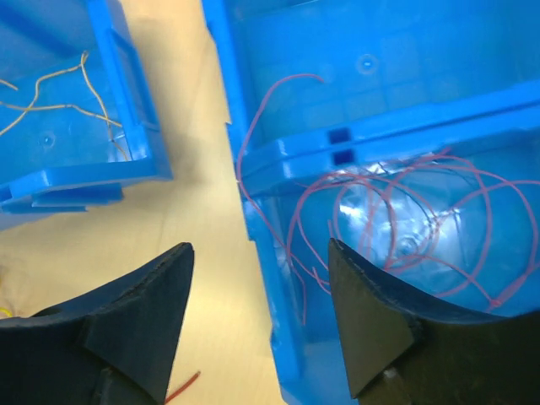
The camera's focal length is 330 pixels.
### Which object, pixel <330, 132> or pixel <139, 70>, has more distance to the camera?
pixel <139, 70>

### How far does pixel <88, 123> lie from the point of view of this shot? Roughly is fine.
30cm

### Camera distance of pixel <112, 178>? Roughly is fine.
21cm

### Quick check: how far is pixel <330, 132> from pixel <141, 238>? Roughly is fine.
20cm

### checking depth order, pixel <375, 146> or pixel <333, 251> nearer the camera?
pixel <333, 251>

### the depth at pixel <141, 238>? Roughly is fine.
30cm

